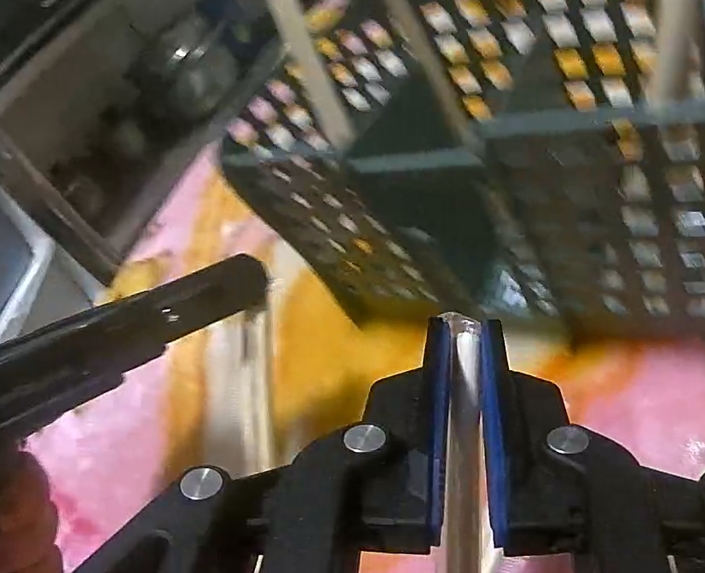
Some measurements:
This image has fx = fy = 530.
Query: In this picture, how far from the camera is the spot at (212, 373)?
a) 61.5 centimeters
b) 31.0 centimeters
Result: b) 31.0 centimeters
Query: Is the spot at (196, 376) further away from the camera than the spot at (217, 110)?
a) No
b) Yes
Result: a) No
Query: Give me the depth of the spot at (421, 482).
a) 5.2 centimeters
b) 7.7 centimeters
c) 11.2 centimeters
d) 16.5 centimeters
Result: b) 7.7 centimeters
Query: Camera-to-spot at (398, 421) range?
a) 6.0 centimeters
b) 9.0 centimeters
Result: b) 9.0 centimeters
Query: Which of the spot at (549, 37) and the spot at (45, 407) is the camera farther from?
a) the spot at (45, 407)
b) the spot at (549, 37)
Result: b) the spot at (549, 37)
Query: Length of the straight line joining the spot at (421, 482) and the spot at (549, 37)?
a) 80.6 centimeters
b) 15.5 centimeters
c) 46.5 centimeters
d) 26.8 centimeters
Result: b) 15.5 centimeters
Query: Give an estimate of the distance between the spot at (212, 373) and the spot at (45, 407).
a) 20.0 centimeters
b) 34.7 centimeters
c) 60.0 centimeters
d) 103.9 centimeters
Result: a) 20.0 centimeters
